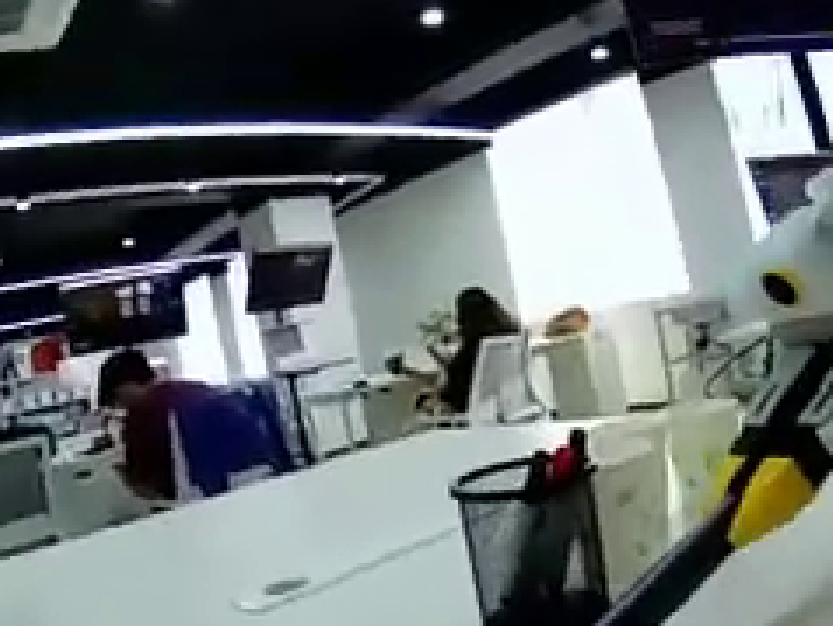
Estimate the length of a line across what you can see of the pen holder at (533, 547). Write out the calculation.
Real span ≈ 7.6 cm
Opposite edges: (470, 559), (600, 530)
Span in pixels = √((600 - 470)² + (559 - 530)²) = 133 px
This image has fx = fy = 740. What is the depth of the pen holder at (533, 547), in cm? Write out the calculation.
Distance from the camera = focal length · real span / span in pixels = 740 · 7.6 / 133 = 42.3 cm
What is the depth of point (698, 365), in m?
4.728
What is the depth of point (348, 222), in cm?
628.3
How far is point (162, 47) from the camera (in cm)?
349.3
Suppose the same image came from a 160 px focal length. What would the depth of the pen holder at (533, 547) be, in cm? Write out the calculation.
Distance from the camera = focal length · real span / span in pixels = 160 · 7.6 / 133 = 9.1 cm
